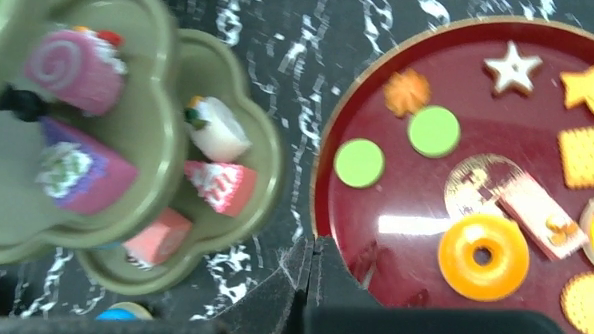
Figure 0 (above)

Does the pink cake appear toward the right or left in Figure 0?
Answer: left
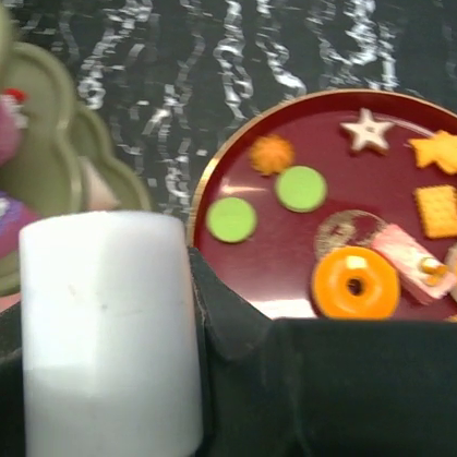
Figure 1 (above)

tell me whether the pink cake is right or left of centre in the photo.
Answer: right
